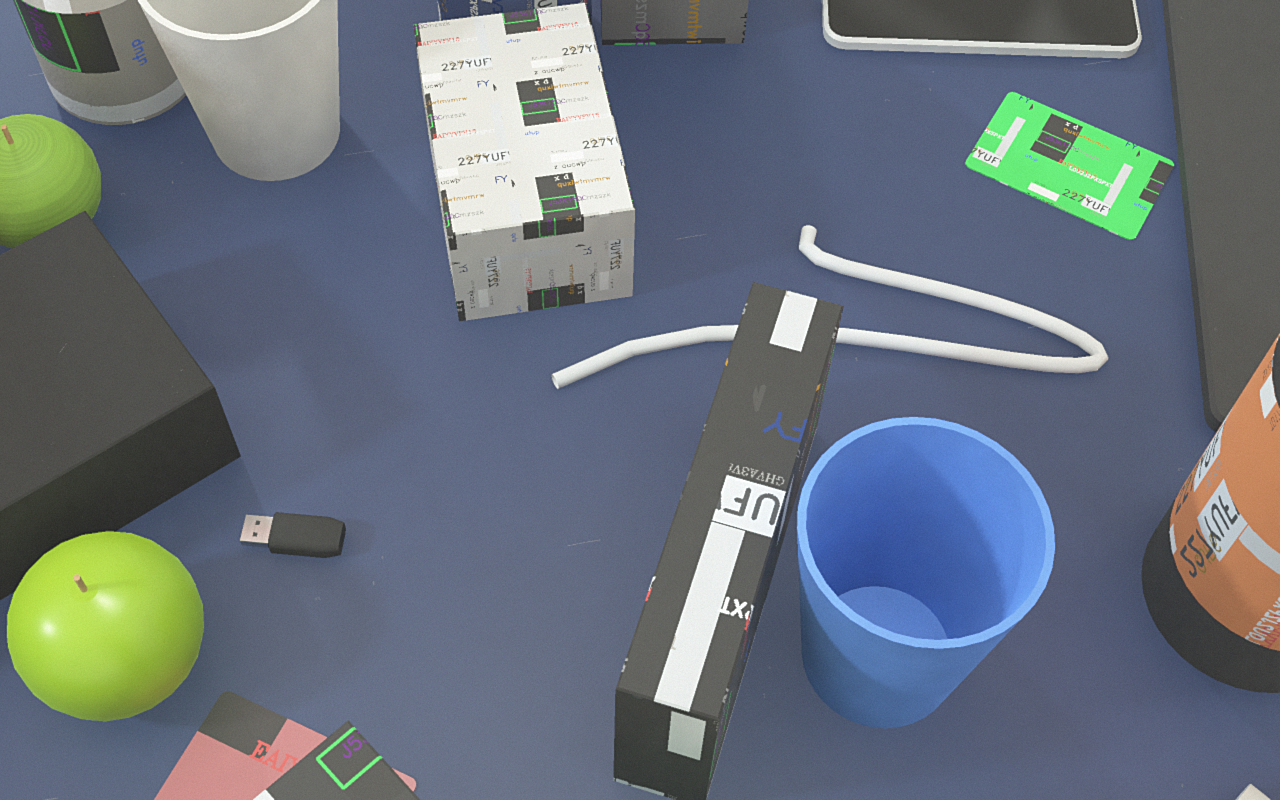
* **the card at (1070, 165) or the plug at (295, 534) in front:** the plug
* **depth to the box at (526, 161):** 71 centimetres
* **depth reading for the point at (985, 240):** 77 centimetres
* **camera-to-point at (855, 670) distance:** 59 centimetres
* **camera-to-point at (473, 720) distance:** 65 centimetres
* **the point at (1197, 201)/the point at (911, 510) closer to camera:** the point at (911, 510)
